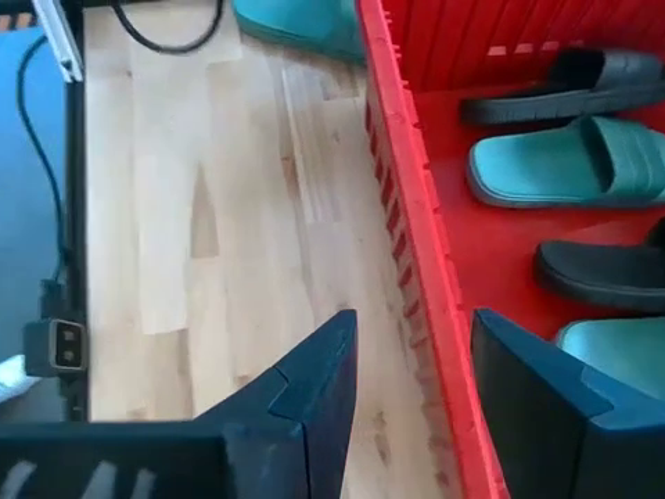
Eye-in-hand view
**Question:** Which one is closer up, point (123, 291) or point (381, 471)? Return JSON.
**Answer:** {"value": "point (381, 471)"}

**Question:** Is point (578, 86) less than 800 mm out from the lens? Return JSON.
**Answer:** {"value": true}

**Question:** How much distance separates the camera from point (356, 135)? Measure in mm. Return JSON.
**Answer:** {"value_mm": 545}

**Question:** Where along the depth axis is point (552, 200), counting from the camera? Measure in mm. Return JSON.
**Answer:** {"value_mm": 467}

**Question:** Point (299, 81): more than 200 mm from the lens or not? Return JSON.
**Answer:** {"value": true}

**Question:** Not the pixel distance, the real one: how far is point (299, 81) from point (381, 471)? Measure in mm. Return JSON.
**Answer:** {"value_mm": 459}

